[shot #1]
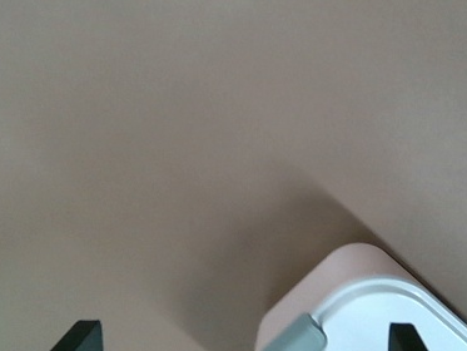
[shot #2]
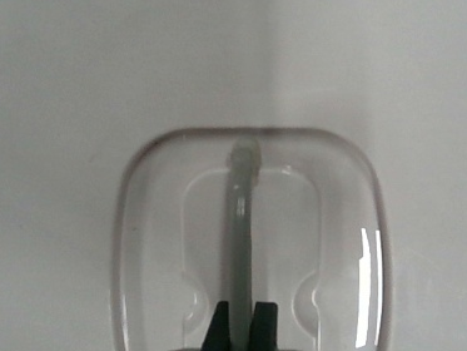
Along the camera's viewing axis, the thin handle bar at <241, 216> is 16 centimeters out.
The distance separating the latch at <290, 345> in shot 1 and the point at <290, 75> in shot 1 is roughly 27 centimeters.
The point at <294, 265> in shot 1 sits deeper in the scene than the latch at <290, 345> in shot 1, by 15 centimeters.
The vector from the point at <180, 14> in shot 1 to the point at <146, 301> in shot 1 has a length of 35 centimeters.
